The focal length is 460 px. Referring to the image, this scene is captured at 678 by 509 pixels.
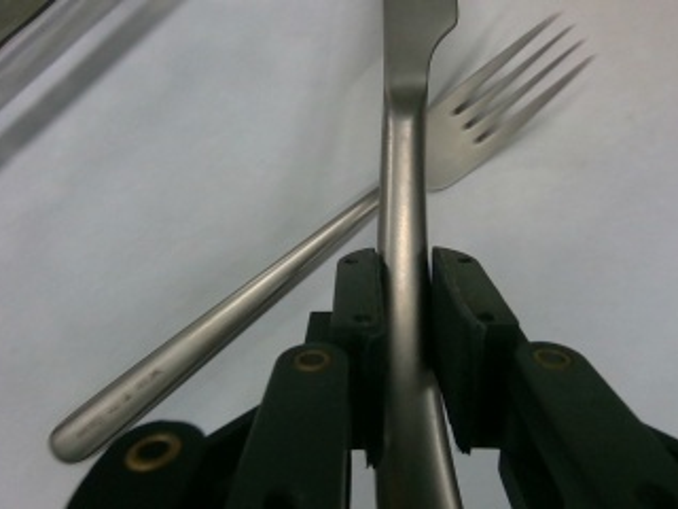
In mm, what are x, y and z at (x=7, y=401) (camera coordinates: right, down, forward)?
(-96, 43, 138)

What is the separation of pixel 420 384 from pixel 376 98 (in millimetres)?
100

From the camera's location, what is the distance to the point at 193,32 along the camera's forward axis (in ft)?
0.485

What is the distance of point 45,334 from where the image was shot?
0.140 metres

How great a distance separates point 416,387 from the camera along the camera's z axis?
81 mm

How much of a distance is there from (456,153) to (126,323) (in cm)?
11.5

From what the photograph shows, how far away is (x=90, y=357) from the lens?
0.140 m

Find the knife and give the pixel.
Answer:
[399,191]

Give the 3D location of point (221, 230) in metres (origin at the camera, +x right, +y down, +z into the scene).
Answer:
(-0.036, -0.008, 0.144)

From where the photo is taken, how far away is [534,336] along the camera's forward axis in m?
0.146

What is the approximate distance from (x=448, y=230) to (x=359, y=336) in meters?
0.087

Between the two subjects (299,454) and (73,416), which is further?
(73,416)

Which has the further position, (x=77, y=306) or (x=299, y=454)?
(x=77, y=306)

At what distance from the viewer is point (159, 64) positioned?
14.7 cm

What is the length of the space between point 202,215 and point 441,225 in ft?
0.247

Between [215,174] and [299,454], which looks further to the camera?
[215,174]

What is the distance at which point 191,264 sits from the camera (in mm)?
143

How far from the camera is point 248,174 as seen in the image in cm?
14.6
